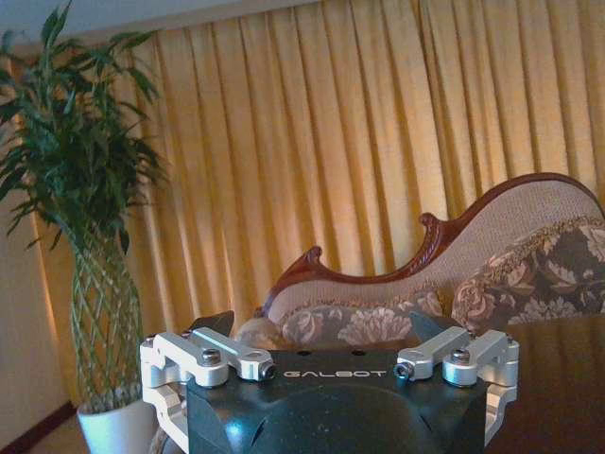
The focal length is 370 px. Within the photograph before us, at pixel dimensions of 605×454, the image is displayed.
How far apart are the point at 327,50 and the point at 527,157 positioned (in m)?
1.411

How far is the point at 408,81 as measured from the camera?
2284 mm

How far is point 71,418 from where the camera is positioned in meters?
2.381

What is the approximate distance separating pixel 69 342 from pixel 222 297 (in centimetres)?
103.8

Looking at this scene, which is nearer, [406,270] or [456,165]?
[406,270]

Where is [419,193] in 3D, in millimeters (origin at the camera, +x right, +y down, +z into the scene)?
(721, -237, 2318)

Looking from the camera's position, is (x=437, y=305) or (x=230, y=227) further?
(x=230, y=227)

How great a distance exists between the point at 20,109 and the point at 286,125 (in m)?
1.356

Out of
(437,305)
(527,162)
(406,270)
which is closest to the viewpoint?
(437,305)

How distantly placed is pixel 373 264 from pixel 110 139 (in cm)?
161.7

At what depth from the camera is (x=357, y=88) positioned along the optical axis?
2.312 meters

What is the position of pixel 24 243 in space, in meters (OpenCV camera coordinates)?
(-1.760, 0.077, 2.323)

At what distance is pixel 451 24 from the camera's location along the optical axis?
2.285 meters

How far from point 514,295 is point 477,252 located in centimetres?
29.2

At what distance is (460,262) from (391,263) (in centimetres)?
64.2

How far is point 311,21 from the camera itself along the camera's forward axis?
231.7 cm

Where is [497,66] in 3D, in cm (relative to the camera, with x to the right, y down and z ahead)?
(120.6, -102.4, 229.4)

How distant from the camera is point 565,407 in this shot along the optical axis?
38.2 centimetres

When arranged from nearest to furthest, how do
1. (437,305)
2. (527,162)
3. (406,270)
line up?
(437,305) → (406,270) → (527,162)

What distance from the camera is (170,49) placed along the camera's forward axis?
237.8 centimetres

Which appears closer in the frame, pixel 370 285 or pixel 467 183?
pixel 370 285

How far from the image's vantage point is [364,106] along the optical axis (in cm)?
231.5

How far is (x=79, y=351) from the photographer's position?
168.7cm
